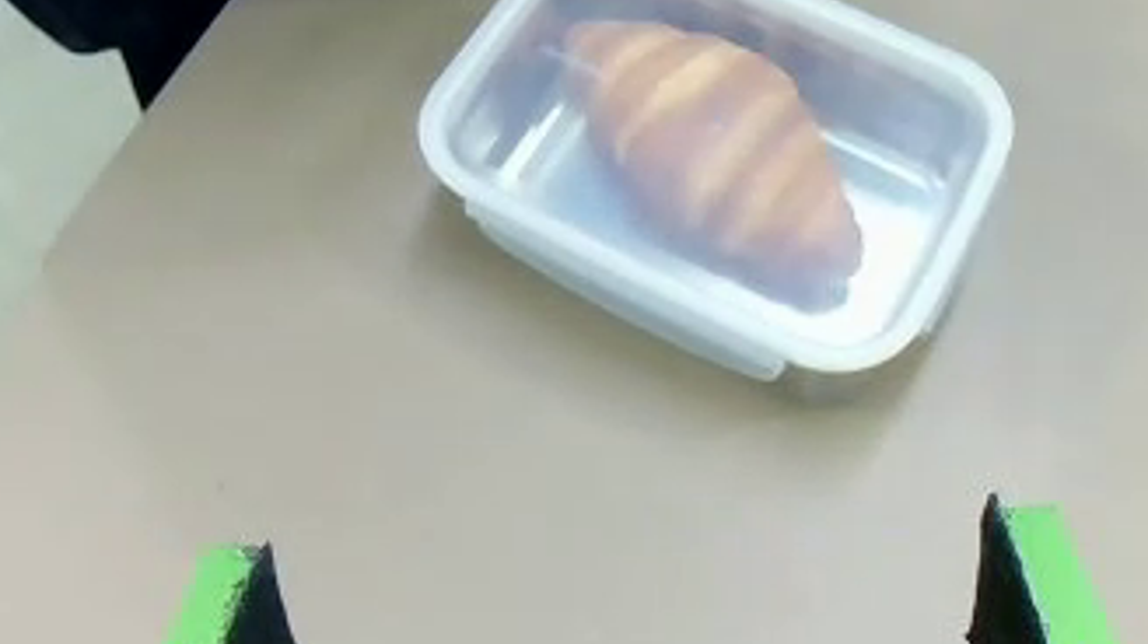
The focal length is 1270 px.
Q: How wide is the croissant at <715, 145>, so I know how far to open the claw, in centimeters? Number only.
A: 7.1
Q: How much is the distance from the croissant at <715, 145> to the container at <568, 145>, in centimeters? Number only.
A: 7.3
Q: Tell me how far into the scene the container at <568, 145> sits, measured from the camera. (Unit: centimeters) Number only.
A: 50.7
Q: Length of the croissant at <715, 145>, in centimeters? Number only.
A: 12.1
Q: Please report the distance between the lens and the croissant at <715, 145>. (Unit: centimeters) Number only.
A: 45.8
